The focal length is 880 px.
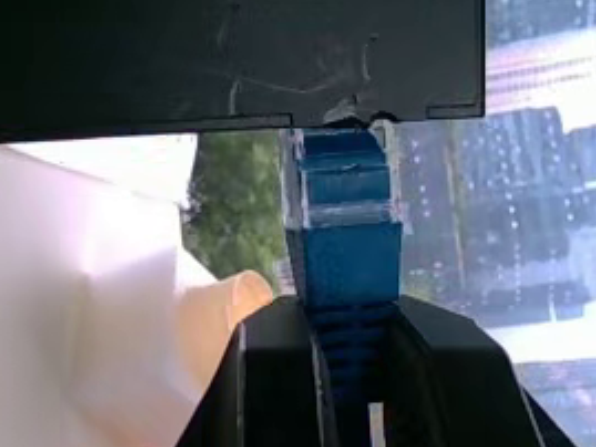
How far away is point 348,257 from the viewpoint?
89 mm

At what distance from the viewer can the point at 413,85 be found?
9.7 cm

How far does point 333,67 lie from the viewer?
0.308 feet

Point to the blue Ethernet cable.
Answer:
[342,260]

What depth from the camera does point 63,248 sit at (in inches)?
18.11

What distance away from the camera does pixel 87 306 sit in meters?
0.443

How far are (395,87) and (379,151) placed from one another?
0.011m

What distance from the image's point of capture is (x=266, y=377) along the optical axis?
0.078 meters

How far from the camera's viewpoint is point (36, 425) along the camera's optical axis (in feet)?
1.273

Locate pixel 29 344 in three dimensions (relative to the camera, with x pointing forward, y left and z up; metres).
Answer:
(0.401, 0.127, -0.057)

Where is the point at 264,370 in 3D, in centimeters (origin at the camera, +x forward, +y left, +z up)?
(8.0, 0.3, -1.3)

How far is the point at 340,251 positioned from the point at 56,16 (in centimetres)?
3.6

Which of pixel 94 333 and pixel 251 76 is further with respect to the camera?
pixel 94 333

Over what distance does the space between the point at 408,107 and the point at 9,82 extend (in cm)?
4.2

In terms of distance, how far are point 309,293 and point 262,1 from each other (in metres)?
0.030

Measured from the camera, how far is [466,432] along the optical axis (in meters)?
0.070
